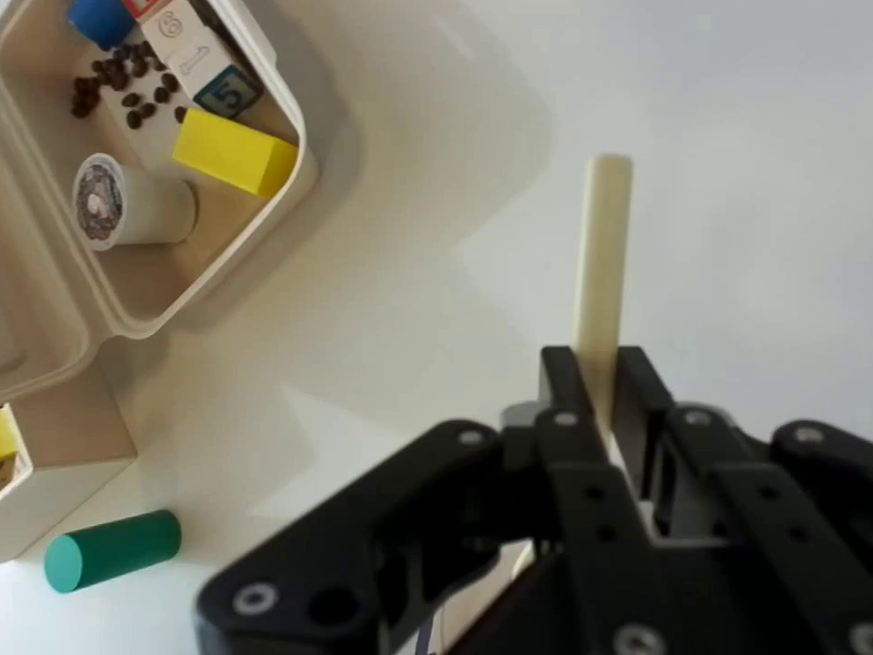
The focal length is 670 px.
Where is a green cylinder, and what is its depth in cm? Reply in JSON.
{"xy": [102, 551], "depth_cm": 33.2}
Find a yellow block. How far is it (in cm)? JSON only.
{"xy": [223, 148], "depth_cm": 33.9}
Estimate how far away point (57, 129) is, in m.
0.412
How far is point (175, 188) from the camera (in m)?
0.371
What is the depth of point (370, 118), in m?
0.346
